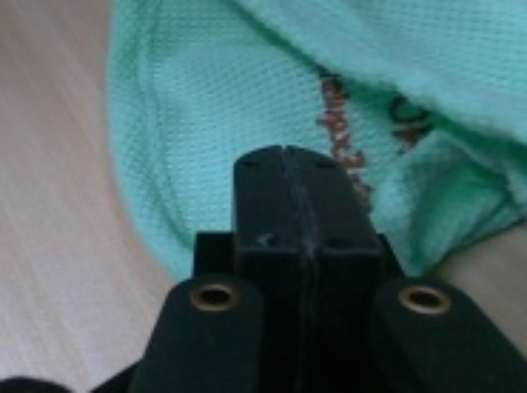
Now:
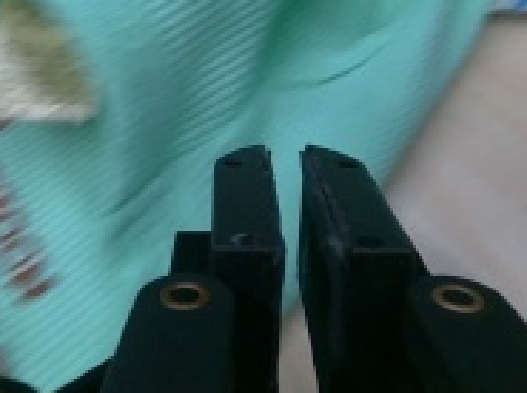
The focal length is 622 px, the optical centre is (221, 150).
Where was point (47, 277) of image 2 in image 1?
hidden
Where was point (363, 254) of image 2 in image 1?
on the gripper
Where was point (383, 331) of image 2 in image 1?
on the gripper
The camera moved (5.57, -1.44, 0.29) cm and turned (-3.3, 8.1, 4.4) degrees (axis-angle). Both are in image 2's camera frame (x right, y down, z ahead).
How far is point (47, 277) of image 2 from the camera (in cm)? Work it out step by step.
Match in image 1: hidden, so can't triangulate
Estimated depth: about 14.4 cm
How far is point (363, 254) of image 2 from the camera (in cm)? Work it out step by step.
Match in image 1: it moves with the camera, so can't triangulate
Estimated depth: about 6.8 cm
